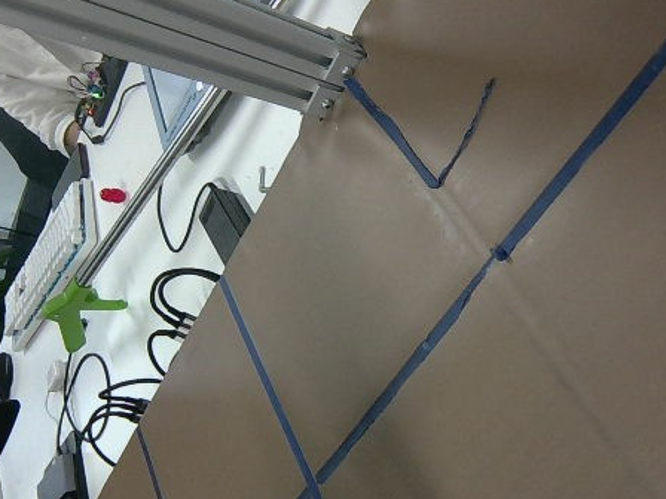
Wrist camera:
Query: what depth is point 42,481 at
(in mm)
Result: 1207
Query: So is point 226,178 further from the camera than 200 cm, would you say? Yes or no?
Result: No
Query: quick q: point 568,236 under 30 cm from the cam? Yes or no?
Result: No
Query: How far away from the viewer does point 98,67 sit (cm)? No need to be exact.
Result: 120
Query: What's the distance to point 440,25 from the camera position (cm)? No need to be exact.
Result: 49
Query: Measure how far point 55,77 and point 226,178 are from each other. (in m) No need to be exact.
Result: 0.90
